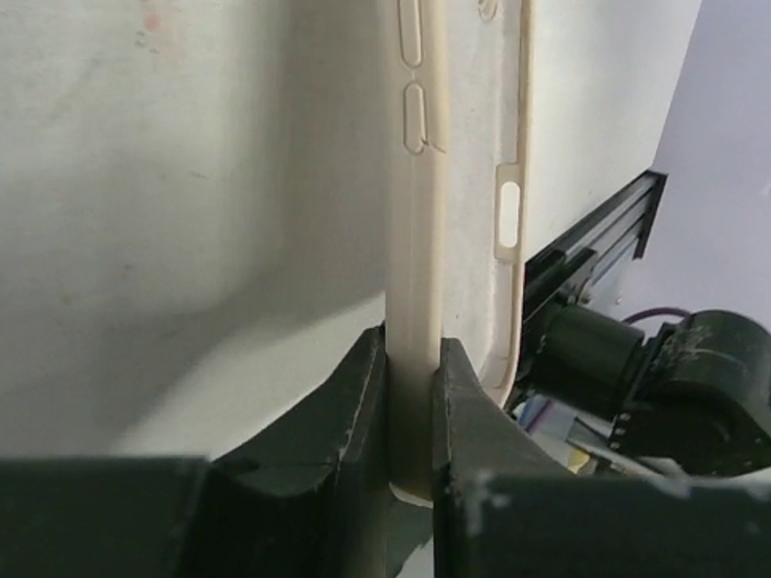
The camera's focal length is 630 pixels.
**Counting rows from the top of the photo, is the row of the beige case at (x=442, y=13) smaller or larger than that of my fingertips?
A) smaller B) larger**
A

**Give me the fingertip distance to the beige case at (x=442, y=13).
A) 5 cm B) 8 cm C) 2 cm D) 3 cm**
B

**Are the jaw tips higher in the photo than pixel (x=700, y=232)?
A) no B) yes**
A

